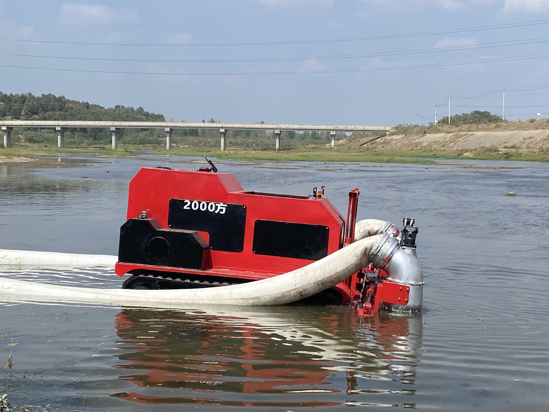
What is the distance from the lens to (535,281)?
34.2 ft

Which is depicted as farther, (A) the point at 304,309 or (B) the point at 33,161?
(B) the point at 33,161

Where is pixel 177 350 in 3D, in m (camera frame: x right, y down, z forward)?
(-1.00, 1.49, 6.42)

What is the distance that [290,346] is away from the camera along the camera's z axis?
672cm

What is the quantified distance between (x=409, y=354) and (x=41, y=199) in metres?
17.5

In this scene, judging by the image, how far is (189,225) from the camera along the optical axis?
8.70 m

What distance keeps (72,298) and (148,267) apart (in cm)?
110

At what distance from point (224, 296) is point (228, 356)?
192cm

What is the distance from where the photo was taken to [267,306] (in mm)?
8297

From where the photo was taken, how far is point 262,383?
5.57 metres

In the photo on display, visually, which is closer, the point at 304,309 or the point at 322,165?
the point at 304,309

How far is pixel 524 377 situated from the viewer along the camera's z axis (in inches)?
232

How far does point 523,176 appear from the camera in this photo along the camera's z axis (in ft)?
124

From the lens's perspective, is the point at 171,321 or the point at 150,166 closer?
the point at 171,321

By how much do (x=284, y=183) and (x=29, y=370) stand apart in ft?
82.5

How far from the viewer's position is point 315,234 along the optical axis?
843 centimetres

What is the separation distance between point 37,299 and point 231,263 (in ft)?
8.75

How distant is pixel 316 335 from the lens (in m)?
7.23

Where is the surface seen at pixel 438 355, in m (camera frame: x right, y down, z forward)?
(1.71, 1.56, 6.52)

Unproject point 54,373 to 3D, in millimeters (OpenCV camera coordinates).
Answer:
(-1983, 1510, 5613)

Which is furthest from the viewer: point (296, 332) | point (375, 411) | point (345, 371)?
point (296, 332)

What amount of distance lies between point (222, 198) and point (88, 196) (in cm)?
1559

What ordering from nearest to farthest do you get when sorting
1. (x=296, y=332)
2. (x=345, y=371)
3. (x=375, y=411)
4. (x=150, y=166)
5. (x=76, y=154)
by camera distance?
(x=375, y=411)
(x=345, y=371)
(x=296, y=332)
(x=150, y=166)
(x=76, y=154)
